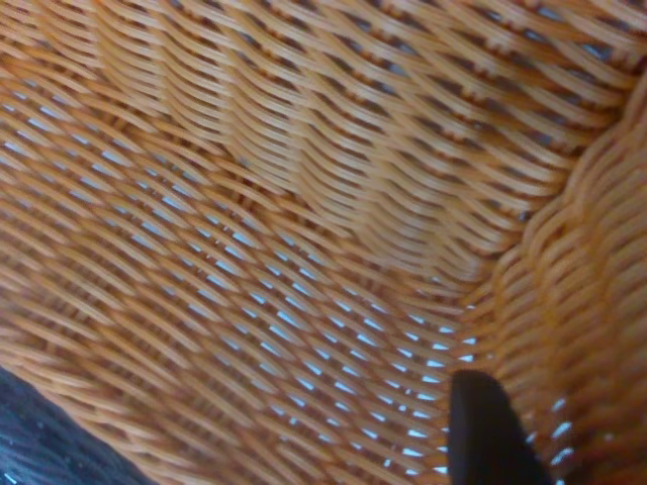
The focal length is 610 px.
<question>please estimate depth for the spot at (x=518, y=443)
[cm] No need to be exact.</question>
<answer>9 centimeters</answer>
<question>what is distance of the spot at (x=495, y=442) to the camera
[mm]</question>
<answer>94 millimeters</answer>
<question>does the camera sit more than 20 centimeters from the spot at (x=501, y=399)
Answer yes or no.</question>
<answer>No</answer>
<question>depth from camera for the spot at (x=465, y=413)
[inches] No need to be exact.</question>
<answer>4 inches</answer>
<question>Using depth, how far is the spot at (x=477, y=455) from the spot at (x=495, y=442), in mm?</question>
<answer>4 millimeters</answer>
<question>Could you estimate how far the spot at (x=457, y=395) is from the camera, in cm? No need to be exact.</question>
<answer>12 centimeters</answer>
